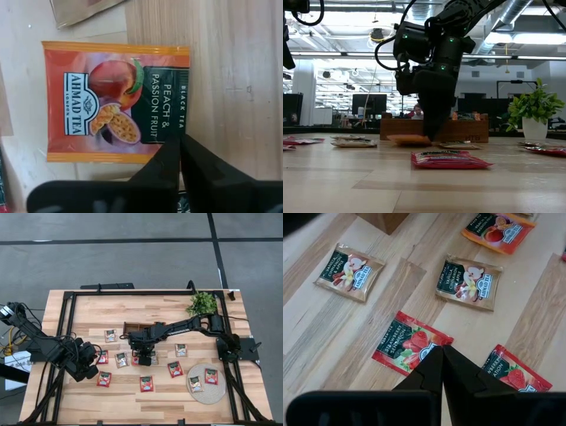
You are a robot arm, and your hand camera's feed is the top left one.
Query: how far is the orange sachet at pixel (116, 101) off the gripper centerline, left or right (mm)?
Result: left 34
